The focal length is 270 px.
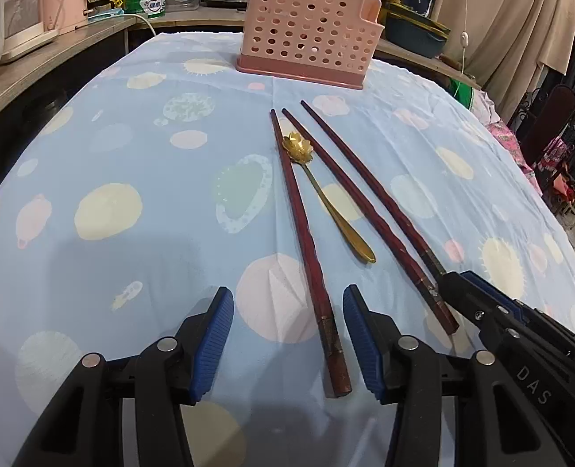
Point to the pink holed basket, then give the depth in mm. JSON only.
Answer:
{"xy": [308, 38], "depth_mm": 276}

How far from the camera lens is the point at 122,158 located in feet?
0.562

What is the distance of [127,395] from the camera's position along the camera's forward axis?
6.3cm

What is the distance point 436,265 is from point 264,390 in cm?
13.2

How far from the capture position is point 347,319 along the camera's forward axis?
0.116m

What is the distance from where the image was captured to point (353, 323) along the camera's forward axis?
105 millimetres

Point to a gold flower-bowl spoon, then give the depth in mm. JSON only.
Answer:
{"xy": [349, 231], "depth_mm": 166}

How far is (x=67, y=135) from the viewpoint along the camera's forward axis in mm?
177

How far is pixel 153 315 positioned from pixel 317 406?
0.086m

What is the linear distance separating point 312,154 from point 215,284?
132 millimetres

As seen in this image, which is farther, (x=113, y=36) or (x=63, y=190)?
(x=113, y=36)

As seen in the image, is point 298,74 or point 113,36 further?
point 113,36

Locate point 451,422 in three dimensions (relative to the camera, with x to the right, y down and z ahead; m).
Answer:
(0.087, 0.102, 0.099)

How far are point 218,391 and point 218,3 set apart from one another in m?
1.048

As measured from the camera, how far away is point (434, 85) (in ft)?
1.702

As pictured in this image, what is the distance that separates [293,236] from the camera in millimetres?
159

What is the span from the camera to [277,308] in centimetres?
13.0

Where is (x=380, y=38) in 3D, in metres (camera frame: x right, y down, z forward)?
(0.320, -0.656, 0.710)

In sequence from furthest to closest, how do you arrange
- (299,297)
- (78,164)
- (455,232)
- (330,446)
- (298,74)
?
(298,74)
(455,232)
(78,164)
(299,297)
(330,446)
